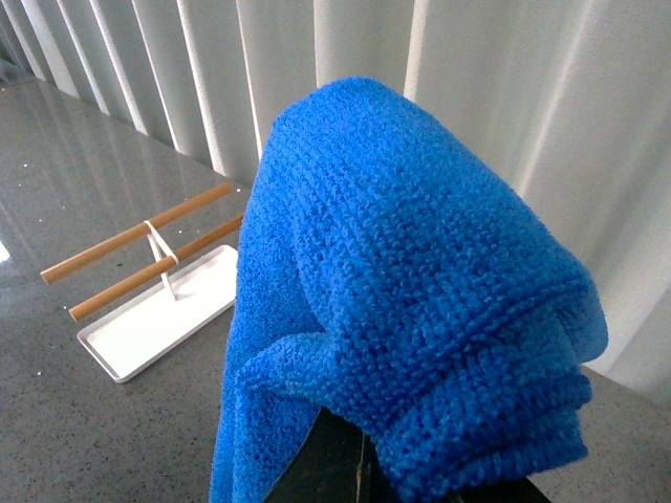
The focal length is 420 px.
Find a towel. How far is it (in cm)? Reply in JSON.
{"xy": [418, 304], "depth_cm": 6.6}
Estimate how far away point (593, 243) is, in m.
0.486
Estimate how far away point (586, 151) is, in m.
0.421
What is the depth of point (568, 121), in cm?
40.2
